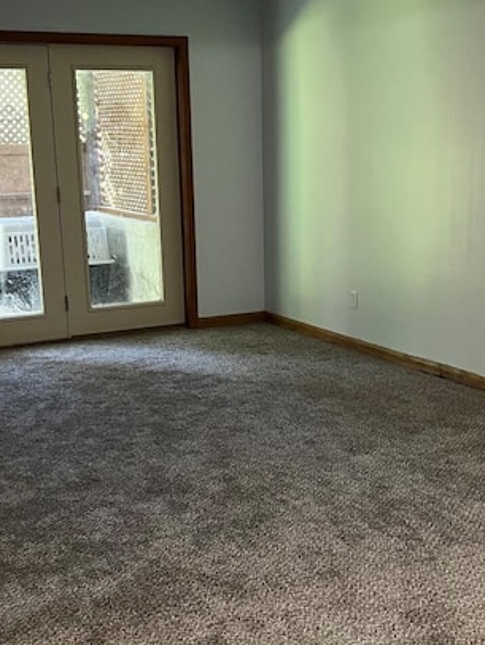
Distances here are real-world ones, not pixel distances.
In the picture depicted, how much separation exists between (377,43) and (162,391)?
250 centimetres

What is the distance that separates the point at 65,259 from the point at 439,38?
3.00m

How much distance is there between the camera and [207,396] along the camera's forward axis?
525cm

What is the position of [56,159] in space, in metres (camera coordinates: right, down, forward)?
(-1.27, -1.11, 6.61)

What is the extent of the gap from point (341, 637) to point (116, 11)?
16.7ft

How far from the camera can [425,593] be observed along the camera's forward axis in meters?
2.92

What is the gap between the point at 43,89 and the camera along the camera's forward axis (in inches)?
256

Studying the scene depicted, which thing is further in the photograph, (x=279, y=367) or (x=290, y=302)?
(x=290, y=302)

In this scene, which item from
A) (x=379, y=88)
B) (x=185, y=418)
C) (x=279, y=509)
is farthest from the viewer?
(x=379, y=88)

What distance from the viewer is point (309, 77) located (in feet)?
21.5

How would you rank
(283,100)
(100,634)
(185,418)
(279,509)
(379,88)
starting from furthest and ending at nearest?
(283,100) → (379,88) → (185,418) → (279,509) → (100,634)

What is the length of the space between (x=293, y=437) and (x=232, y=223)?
307 centimetres

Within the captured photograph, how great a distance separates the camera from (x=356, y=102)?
606cm

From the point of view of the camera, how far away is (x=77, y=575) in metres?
3.14

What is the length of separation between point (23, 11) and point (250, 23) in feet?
5.48

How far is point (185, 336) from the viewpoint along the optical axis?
6917 mm

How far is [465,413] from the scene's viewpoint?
479cm

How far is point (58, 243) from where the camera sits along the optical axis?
6.72 m

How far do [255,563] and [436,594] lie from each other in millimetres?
630

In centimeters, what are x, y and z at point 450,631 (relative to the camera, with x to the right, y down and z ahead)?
(61, 91, 269)

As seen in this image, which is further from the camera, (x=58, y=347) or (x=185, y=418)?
(x=58, y=347)

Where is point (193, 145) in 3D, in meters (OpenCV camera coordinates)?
(-0.35, -1.29, 6.96)

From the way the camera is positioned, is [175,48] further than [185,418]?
Yes
